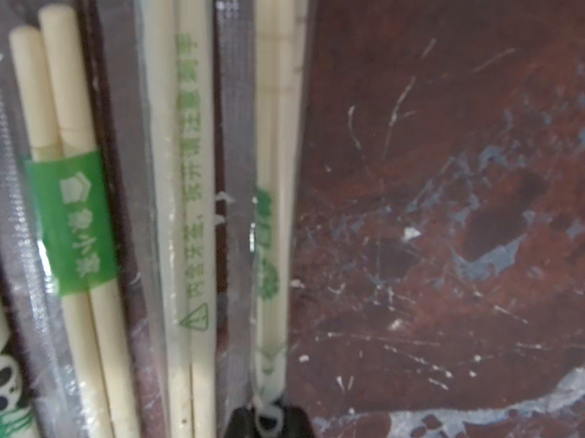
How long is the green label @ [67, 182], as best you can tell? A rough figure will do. 3 cm
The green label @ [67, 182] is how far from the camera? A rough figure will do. 8 cm
